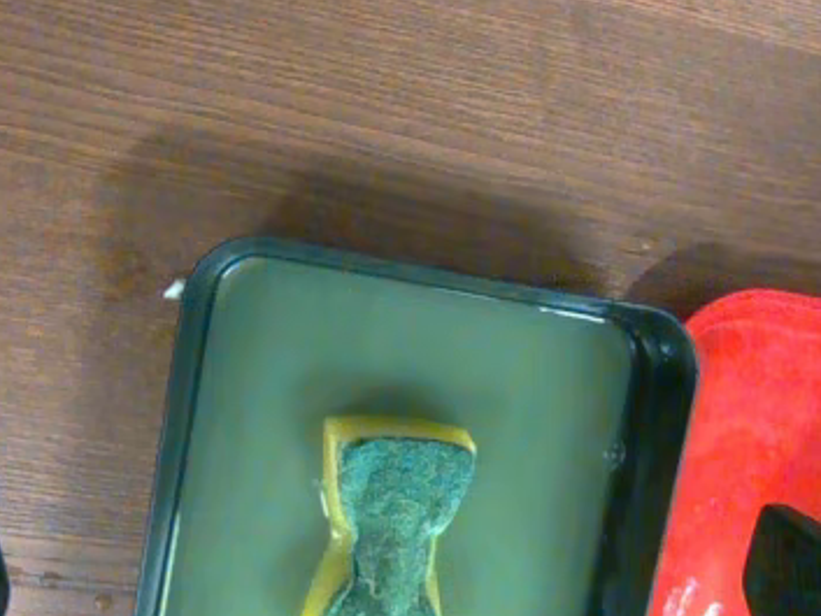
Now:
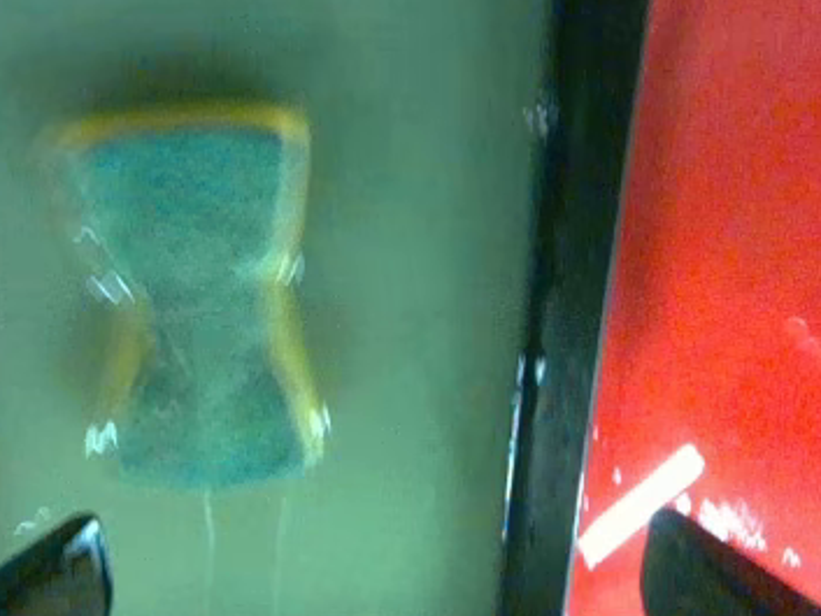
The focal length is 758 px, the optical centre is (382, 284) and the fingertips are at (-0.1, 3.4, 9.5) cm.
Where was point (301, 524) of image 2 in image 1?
out of view
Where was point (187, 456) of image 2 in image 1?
out of view
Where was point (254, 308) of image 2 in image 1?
[428, 555]
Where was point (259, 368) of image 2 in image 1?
[424, 597]
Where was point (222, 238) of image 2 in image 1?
[424, 507]
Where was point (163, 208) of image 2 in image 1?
[395, 483]
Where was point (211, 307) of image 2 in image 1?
[410, 550]
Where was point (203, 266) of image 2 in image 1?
[410, 523]
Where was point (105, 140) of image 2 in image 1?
[365, 435]
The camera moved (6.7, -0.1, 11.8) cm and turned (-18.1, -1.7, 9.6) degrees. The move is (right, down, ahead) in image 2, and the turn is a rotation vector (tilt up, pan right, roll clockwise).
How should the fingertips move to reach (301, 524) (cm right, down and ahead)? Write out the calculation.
Match in image 1: out of view, so can't triangulate
Depth by eye ≈ 23.2 cm
Right of the camera = (x − centre x) × depth / focal length = (301 − 382) × 23.2 / 758 = -2.5 cm
Down from the camera = (y − centre y) × depth / focal length = (524 − 284) × 23.2 / 758 = 7.3 cm
From the fingertips = (right, down, depth) − fingertips = (-2.5, 7.3, 23.2) − (-0.1, 3.4, 9.5) = (-2.4, 3.9, 13.7) cm
Between the fingers? no
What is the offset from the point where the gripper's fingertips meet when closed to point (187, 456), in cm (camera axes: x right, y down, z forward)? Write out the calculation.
Match in image 1: out of view, so can't triangulate
Depth by eye ≈ 19.3 cm
Right of the camera = (x − centre x) × depth / focal length = (187 − 382) × 19.3 / 758 = -5.0 cm
Down from the camera = (y − centre y) × depth / focal length = (456 − 284) × 19.3 / 758 = 4.4 cm
From the fingertips = (right, down, depth) − fingertips = (-5.0, 4.4, 19.3) − (-0.1, 3.4, 9.5) = (-4.9, 1.0, 9.8) cm
Between the fingers? no
